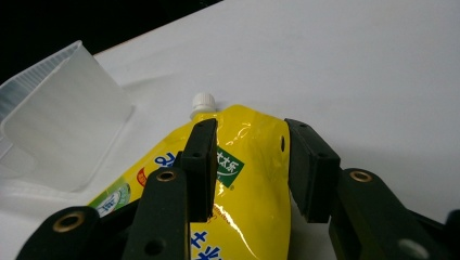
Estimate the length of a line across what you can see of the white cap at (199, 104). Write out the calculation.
Actual span ≈ 1.9 cm
Opposite edges: (192, 107), (214, 100)
Span in the image = √((214 - 192)² + (107 - 100)²) = 23 px
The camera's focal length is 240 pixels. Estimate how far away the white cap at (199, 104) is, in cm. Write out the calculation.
Distance = focal length · actual span / span in the image = 240 · 1.9 / 23 = 19.8 cm
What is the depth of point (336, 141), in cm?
14.3
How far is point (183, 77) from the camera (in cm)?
28.6
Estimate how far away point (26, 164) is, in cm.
20.7
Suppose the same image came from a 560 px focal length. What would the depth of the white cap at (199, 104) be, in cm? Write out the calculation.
Distance = focal length · actual span / span in the image = 560 · 1.9 / 23 = 46.3 cm
